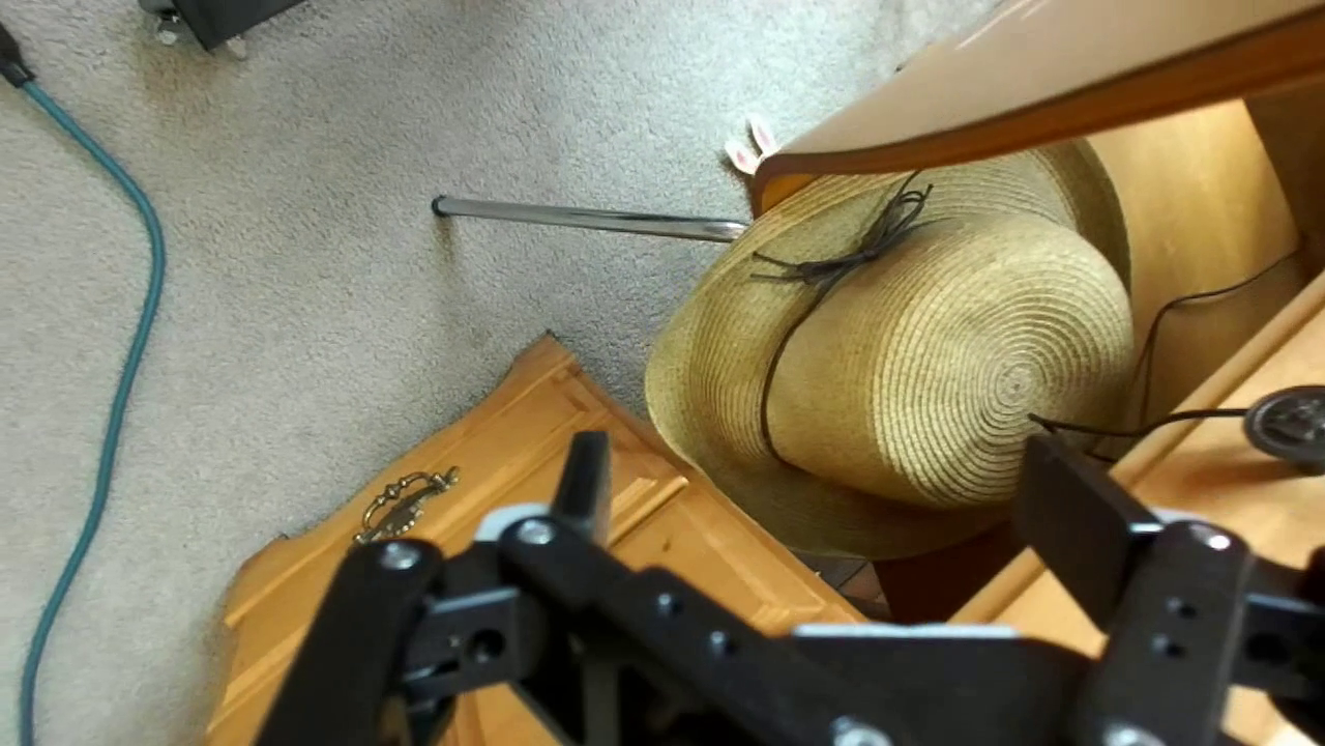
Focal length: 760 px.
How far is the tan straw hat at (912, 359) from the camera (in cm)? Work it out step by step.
Actual span ≈ 26.7 cm
Endpoints: (647, 397), (1130, 329)
Span in pixels = sqrt((1130 - 647)^2 + (397 - 329)^2) = 488 px
Depth = focal length * actual span / span in pixels = 760 * 26.7 / 488 = 41.6 cm
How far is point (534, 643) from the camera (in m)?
0.116
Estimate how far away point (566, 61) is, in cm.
74.8
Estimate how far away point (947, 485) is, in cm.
39.1
